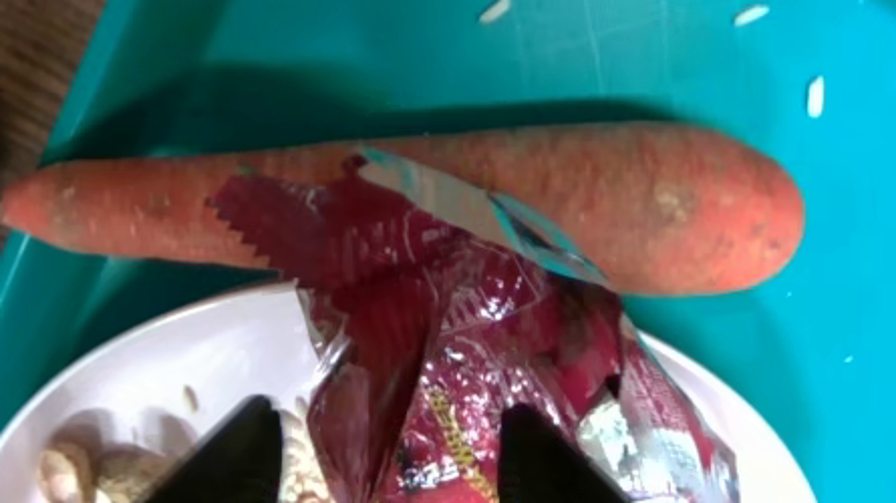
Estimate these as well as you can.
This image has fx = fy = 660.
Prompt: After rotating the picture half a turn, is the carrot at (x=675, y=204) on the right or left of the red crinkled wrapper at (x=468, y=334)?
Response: left

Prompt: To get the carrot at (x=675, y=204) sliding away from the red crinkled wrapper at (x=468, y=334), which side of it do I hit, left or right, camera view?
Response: left

